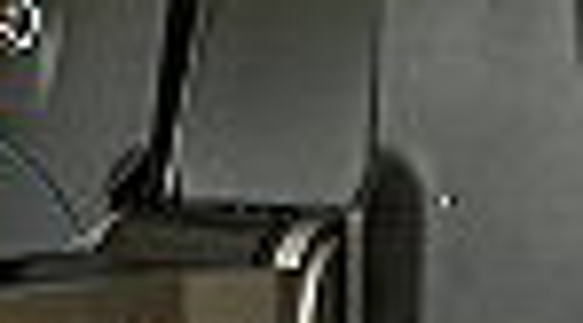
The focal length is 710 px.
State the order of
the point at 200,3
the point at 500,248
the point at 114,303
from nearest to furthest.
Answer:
the point at 114,303, the point at 500,248, the point at 200,3

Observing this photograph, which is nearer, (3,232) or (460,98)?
(460,98)

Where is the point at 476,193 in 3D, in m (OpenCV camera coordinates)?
(0.115, 0.019, 0.471)

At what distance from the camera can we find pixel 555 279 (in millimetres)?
450

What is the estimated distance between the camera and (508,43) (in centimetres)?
47.9

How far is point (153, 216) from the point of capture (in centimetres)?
48.1

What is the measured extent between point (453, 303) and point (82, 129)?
34.7cm

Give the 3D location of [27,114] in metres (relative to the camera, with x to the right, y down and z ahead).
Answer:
(-0.253, -0.045, 0.658)

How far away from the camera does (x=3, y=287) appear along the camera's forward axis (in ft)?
0.812

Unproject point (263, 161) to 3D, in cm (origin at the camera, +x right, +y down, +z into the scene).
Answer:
(-2.3, 0.0, 57.3)

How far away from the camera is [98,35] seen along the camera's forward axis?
636 mm

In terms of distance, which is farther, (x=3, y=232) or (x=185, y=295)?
(x=3, y=232)

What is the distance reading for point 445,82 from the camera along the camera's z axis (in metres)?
0.489

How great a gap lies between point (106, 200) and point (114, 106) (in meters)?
0.086

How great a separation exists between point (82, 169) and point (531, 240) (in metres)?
0.365

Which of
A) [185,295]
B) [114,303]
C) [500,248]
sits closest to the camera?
[114,303]

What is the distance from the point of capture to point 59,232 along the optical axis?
614 millimetres

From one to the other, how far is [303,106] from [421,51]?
112 mm

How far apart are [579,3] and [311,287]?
245 mm

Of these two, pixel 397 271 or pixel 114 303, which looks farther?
pixel 397 271

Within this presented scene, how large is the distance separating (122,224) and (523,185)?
0.857 feet

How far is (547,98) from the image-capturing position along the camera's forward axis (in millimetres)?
466

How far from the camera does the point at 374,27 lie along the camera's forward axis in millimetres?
562
